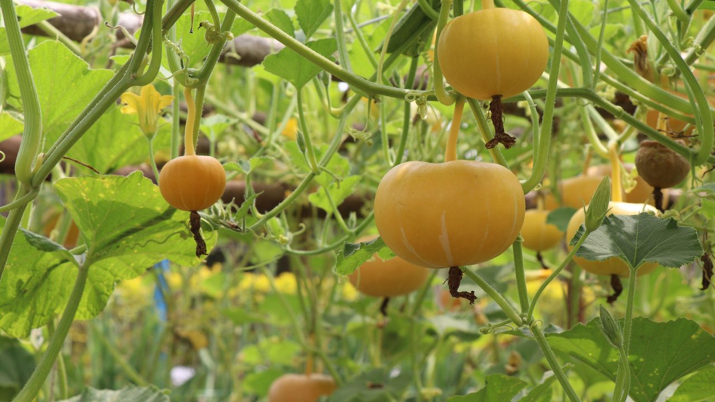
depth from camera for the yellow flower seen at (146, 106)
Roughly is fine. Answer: about 1169 millimeters
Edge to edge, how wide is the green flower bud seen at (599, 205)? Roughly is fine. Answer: about 18 millimeters
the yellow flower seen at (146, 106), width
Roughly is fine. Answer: about 58 millimeters
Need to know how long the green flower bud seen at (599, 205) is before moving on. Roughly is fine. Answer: about 55 millimeters
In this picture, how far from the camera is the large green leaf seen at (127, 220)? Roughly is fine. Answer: about 1220 millimeters
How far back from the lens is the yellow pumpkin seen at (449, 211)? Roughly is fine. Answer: about 910 millimeters
